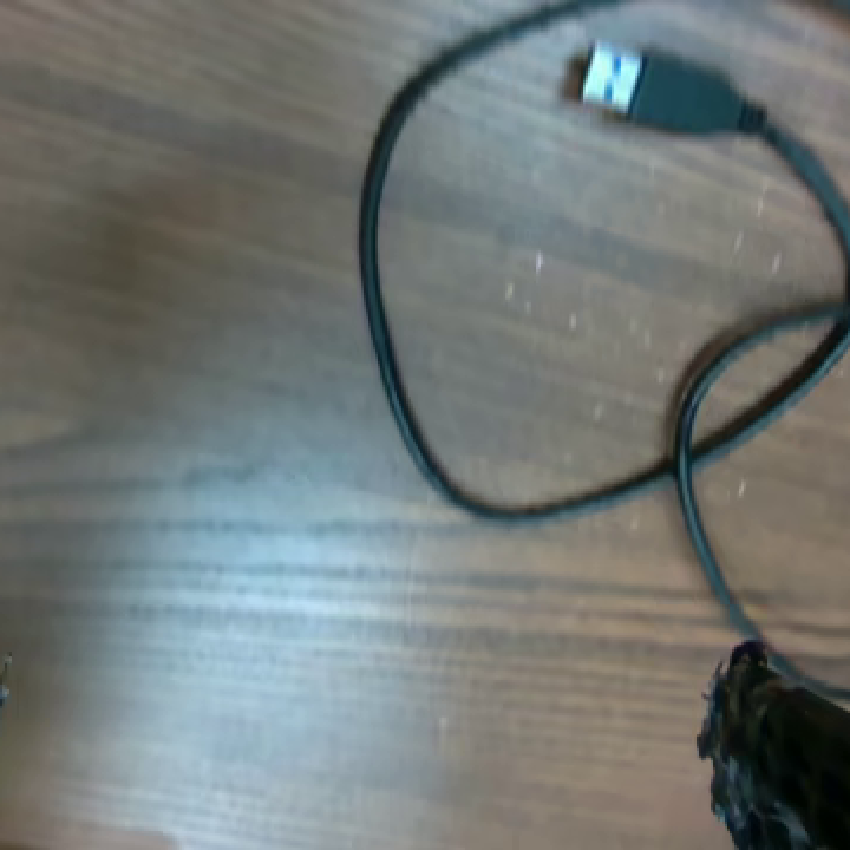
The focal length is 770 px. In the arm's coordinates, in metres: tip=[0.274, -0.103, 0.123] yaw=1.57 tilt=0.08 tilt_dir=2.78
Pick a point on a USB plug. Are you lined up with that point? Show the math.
USB plug: pixel (664, 93)
Spot straight below the gripper: (338, 372)
Offset right in the image ≈ 0.076 m
Offset up in the image ≈ 0.074 m
Image right, in the arm's axes = (cos(yaw), sin(yaw)) = (cos(1.57), sin(1.57)) = (0.001, 1.000)
Image up, in the arm's axes = (-sin(yaw), cos(yaw)) = (-1.000, 0.001)
Move = offset right × image right + offset up × image up = 0.076 × (0.001, 1.000) + 0.074 × (-1.000, 0.001) = (-0.074, 0.076) m
Target = tip + move = (0.274, -0.103) + (-0.074, 0.076) = (0.200, -0.027) m
Length of the move = √((-0.074)² + 0.076²) = 0.106 m
Lined up (within 0.02 m)? 0.106 ≥ 0.02, so no
